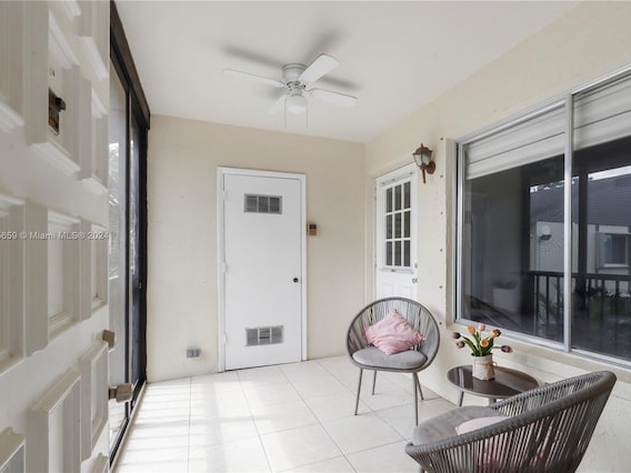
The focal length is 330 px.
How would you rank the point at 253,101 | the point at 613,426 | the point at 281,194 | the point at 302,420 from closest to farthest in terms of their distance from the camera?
the point at 613,426, the point at 302,420, the point at 253,101, the point at 281,194

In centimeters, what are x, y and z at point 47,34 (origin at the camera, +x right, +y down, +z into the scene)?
(-38, -29, 47)

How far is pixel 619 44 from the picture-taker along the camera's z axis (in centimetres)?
160

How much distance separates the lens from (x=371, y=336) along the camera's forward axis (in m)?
2.79

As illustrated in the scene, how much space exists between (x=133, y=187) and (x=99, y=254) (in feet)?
7.85

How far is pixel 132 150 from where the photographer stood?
2760 millimetres

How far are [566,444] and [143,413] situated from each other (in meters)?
2.71

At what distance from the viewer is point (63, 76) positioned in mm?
598

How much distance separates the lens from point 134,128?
293 centimetres

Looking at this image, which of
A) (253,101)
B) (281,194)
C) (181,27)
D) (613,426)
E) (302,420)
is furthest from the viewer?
(281,194)

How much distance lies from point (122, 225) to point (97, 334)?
170cm

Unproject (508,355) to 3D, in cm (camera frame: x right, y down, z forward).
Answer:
(130, 80, 217)

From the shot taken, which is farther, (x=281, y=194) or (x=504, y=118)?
(x=281, y=194)

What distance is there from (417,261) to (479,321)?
0.76 meters

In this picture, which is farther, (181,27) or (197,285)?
(197,285)

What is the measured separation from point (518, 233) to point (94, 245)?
243cm

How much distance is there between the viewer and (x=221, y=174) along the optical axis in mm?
3426

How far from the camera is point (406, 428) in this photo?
2.30 meters

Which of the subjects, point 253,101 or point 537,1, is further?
point 253,101

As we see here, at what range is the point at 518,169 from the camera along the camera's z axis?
89.5 inches

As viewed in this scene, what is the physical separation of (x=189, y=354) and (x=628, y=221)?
352 centimetres

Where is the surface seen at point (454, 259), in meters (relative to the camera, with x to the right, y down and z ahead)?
(1.17, 0.19, 2.71)

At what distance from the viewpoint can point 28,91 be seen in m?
0.44
